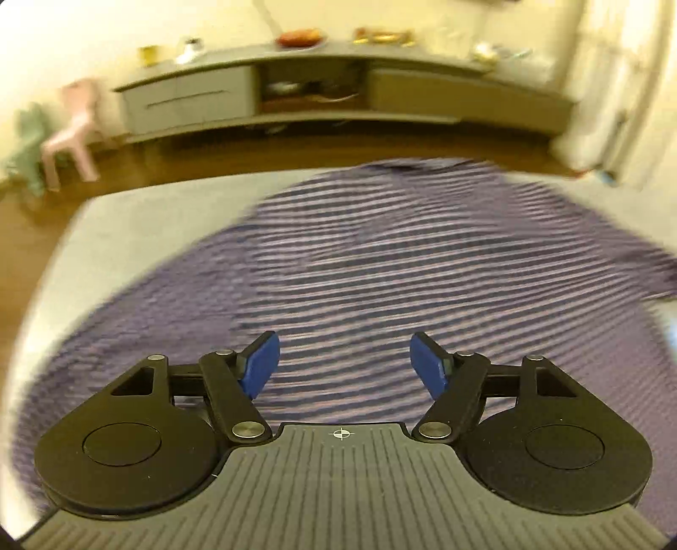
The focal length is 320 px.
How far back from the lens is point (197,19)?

About 104.6 cm.

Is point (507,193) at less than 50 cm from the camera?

Yes.

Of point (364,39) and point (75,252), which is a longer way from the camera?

Point (364,39).

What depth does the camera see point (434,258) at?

About 28.1 cm.

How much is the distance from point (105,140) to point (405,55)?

About 173.5 cm.

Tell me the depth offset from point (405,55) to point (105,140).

About 26.3 cm.

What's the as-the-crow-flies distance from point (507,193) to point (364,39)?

About 135.7 cm.

